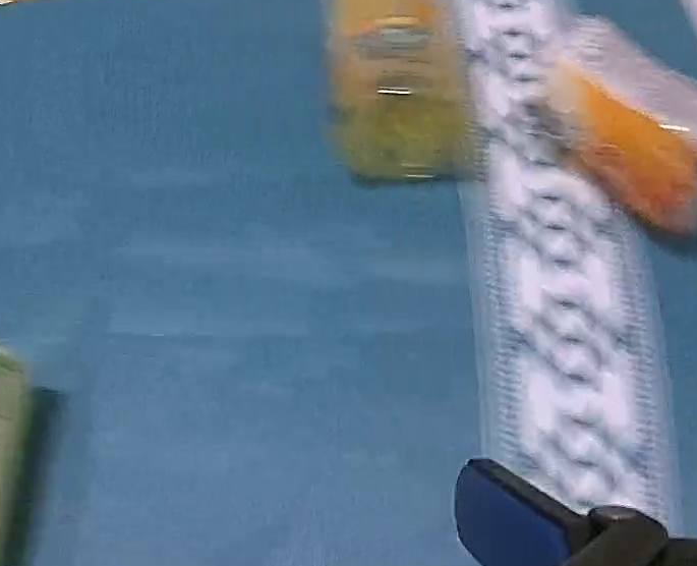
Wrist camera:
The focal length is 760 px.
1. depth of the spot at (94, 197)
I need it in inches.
13.4 in
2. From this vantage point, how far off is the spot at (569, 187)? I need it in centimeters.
32.9 cm
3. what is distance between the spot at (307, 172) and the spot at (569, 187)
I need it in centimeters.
11.8 cm
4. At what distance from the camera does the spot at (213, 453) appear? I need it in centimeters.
28.5 cm
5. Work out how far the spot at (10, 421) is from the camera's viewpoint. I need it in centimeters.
25.8 cm
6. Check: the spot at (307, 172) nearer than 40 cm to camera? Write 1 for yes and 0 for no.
1
